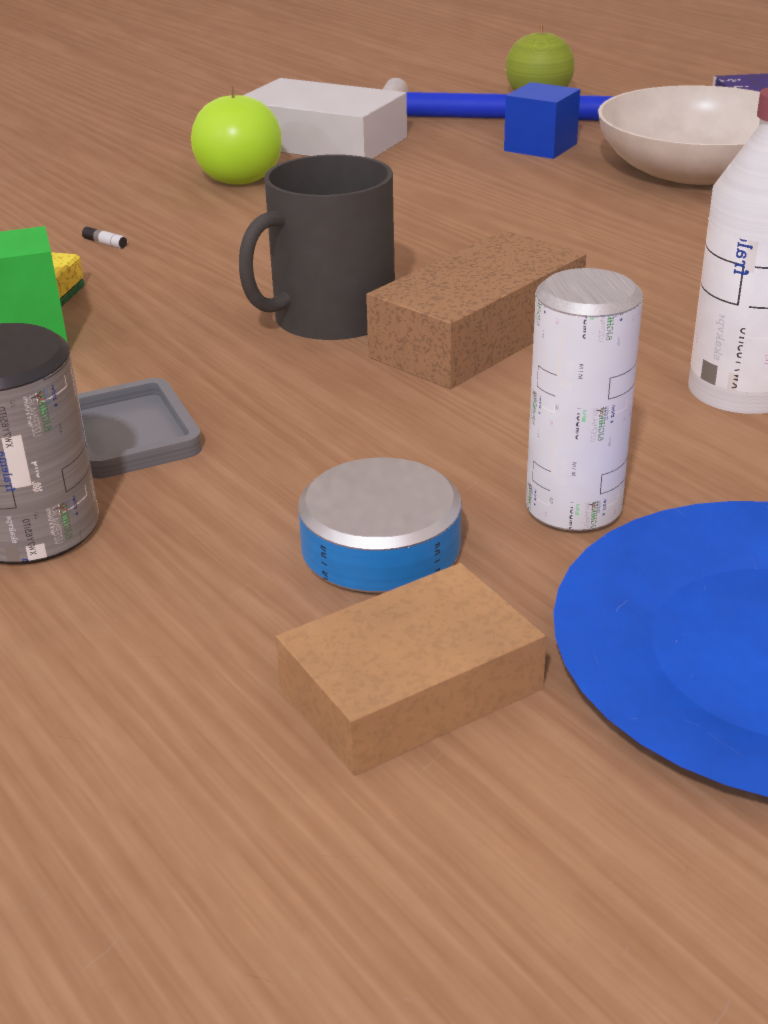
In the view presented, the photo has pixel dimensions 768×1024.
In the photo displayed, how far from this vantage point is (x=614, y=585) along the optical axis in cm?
61.7

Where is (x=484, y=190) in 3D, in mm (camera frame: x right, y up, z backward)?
(92, 294, -1137)

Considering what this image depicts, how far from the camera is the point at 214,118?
111.6 centimetres

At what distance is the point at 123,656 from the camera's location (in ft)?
1.959

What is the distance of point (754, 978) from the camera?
441 millimetres

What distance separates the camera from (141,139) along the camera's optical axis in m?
1.292

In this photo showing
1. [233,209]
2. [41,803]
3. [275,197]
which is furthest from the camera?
[233,209]

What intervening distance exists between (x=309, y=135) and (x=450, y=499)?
690mm

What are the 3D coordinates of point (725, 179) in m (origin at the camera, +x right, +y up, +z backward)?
(0.200, 0.195, -0.730)

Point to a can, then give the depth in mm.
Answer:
(379, 524), 624 mm

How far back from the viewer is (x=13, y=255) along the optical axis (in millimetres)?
830

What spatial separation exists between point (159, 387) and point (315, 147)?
1.665ft

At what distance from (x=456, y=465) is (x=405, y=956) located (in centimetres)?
34.3

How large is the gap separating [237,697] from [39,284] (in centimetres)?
39.9

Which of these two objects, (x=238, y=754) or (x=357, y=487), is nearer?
(x=238, y=754)

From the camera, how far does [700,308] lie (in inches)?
30.52

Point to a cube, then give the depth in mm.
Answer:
[541, 120], 1194 mm

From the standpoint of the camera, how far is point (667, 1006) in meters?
0.433

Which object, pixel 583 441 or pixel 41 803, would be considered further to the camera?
pixel 583 441
